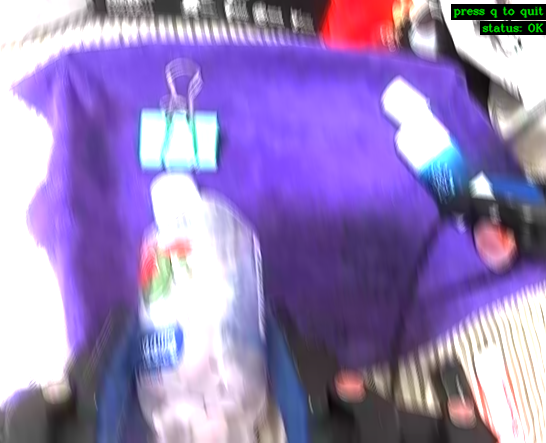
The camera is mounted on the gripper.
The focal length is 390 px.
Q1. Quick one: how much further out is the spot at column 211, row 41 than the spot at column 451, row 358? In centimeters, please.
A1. 3.2 cm

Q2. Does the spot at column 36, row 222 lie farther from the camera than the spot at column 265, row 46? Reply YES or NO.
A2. NO

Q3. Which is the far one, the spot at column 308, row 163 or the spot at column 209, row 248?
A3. the spot at column 308, row 163

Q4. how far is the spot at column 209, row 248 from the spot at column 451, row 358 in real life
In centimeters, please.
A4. 17.4 cm

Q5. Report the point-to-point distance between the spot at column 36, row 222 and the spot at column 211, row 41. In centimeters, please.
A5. 16.2 cm

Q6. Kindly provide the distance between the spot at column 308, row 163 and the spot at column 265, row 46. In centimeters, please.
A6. 8.9 cm

